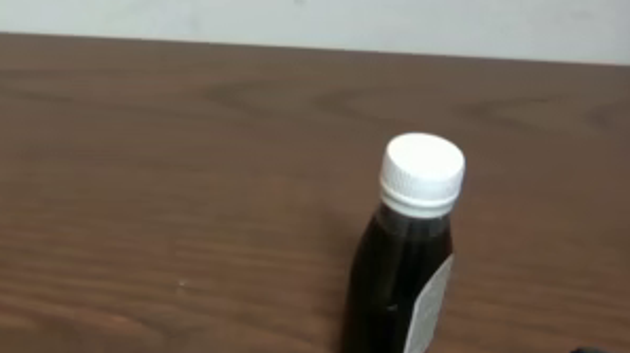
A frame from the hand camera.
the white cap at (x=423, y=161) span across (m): 0.028
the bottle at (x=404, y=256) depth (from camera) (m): 0.268
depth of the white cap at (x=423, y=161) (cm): 25.6
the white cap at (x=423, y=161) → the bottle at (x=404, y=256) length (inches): 1.6
